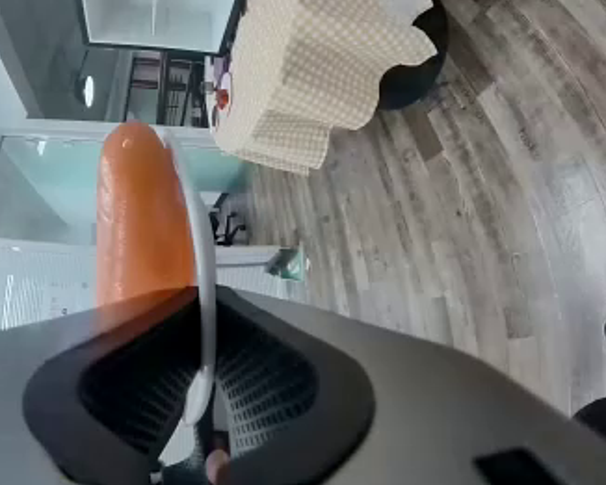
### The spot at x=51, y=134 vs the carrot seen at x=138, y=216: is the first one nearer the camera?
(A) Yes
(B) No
B

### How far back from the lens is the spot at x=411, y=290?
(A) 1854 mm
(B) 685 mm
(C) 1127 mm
C

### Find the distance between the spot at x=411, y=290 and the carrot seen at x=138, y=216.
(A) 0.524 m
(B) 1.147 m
B

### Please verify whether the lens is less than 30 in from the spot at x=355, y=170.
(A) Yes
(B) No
B

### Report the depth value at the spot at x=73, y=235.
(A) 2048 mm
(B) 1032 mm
A

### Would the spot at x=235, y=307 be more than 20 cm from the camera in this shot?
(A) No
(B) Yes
A

